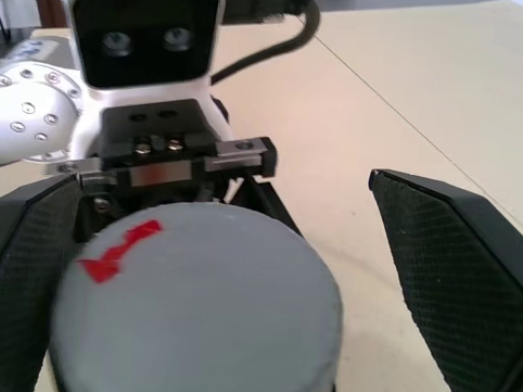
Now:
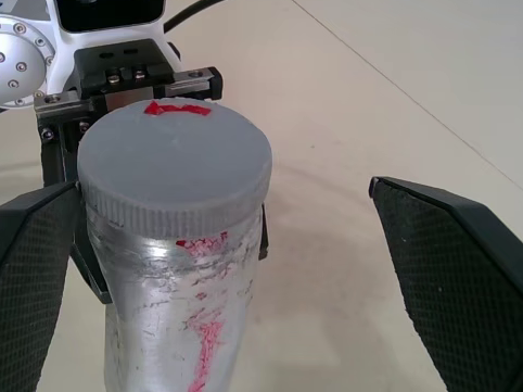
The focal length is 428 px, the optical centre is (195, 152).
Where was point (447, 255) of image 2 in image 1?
on the gripper
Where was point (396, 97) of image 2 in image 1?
[440, 164]
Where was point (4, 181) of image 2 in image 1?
hidden
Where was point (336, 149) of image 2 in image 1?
[378, 218]
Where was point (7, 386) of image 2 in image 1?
on the gripper
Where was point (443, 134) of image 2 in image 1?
hidden
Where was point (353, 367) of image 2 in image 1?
out of view
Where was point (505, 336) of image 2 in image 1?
on the gripper
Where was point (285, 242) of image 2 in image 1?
hidden
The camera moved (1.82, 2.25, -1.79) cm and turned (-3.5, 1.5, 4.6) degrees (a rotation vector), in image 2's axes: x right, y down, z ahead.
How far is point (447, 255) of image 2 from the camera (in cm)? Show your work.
In image 1: it moves with the camera, so can't triangulate
Estimated depth: about 7.5 cm
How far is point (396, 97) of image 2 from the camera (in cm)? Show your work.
In image 1: (440, 164)
Lens distortion: small
Without the rotation = (440, 164) rotated by (3.5, -1.5, -4.6) degrees = (425, 119)
Parallax in x = 425 - 396 = 29 px
Pixels from centre = 425 - 195 = 230 px
Depth = (focal length * move right - pixels from centre * move ahead) / parallax = (428 * 1.82 - 230 * (-1.79)) / 29 = (778.96 - (-411.7)) / 29 = 1190.66 / 29 = 41.1 cm
